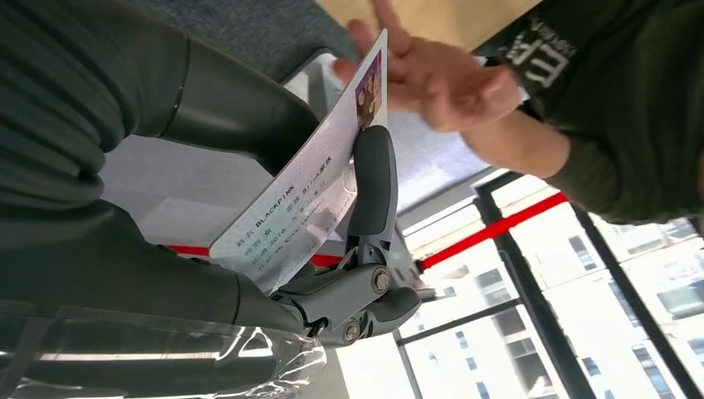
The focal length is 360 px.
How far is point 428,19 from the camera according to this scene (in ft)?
1.52

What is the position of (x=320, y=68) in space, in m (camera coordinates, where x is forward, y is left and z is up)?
(1.436, 0.124, 0.546)

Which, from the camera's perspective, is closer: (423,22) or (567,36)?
(423,22)

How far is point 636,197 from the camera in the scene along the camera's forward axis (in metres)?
0.61

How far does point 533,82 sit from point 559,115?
0.09 meters

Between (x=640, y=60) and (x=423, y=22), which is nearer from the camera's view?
(x=423, y=22)

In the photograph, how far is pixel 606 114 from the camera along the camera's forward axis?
0.63 m

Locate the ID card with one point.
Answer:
[303,195]

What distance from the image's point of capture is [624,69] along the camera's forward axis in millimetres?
611

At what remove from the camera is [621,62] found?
613 millimetres

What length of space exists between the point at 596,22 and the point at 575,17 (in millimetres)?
35

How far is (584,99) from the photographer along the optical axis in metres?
0.66

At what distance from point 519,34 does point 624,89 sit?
220 mm

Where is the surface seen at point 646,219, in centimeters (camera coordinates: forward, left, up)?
(62.4, -52.1, -2.7)

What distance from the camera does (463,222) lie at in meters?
3.47

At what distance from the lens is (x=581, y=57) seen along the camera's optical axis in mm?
653

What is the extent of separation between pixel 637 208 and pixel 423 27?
0.49m
